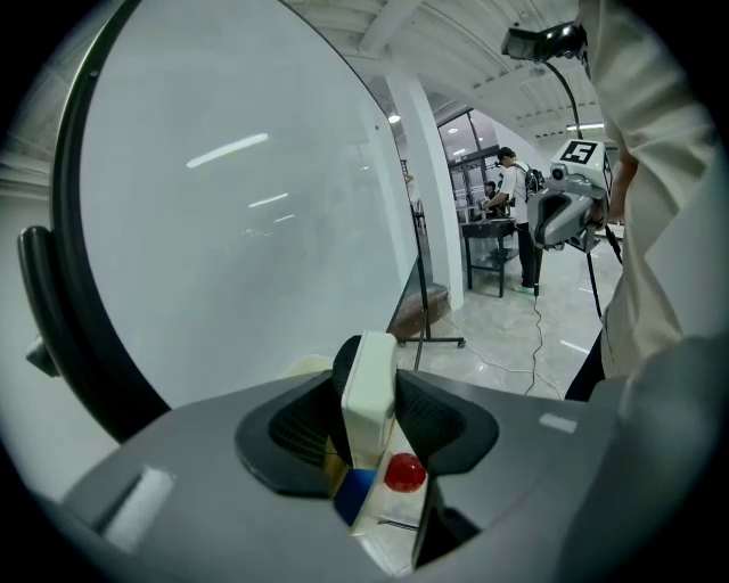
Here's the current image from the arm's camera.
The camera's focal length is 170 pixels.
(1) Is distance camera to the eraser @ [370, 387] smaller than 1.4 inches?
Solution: Nope.
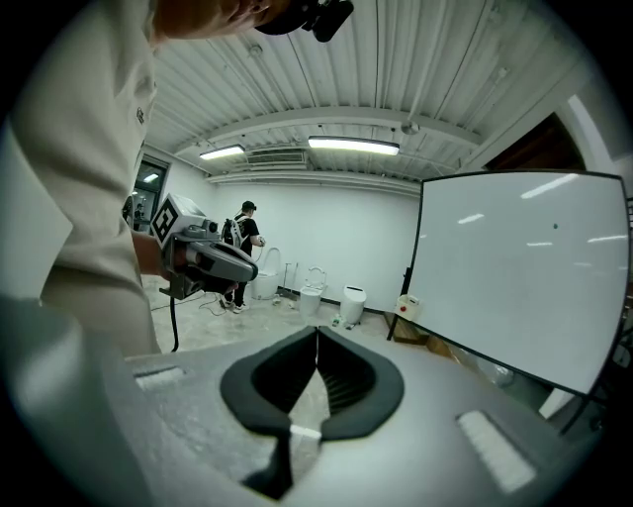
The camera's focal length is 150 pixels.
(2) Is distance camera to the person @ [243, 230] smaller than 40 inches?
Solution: Nope.
